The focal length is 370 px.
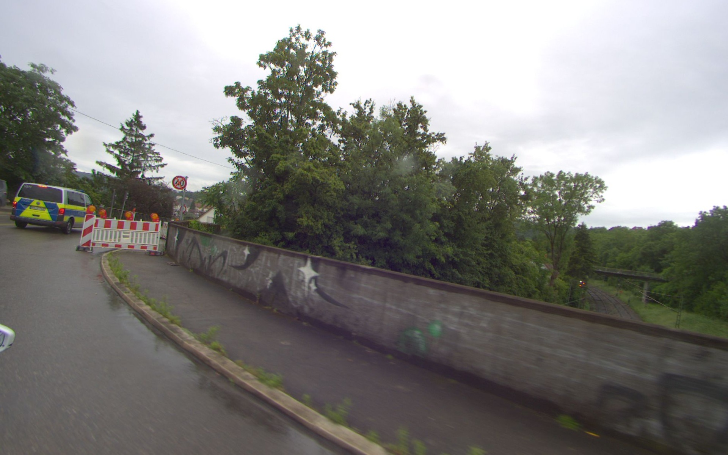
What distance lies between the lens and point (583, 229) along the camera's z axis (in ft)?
251

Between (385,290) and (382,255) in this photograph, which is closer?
(385,290)

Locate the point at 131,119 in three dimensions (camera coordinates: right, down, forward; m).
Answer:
(-28.23, -13.76, 45.10)

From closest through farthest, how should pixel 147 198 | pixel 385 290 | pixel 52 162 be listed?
pixel 385 290 < pixel 52 162 < pixel 147 198

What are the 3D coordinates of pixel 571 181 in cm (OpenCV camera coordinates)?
(2682, -700, 4876)

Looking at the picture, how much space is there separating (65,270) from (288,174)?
42.9ft

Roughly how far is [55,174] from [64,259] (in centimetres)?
2764

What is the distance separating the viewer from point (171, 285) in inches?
303

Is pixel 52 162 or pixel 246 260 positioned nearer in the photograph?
pixel 246 260

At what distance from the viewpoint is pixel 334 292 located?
545cm

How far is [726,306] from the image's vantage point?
50.5m

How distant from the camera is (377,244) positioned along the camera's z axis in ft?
79.3

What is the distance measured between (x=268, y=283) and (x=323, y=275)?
154 cm

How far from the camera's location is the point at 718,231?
2260 inches

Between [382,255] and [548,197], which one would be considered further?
[548,197]

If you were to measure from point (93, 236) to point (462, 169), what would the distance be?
884 inches

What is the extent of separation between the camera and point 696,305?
2653 inches

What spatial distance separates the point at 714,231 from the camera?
5805 cm

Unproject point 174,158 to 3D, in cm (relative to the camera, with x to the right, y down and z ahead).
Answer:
(-821, -329, 1609)

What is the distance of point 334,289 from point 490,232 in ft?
95.3

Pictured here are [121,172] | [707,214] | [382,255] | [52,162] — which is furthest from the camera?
[707,214]

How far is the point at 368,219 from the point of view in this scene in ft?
81.9

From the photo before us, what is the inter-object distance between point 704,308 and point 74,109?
299 feet
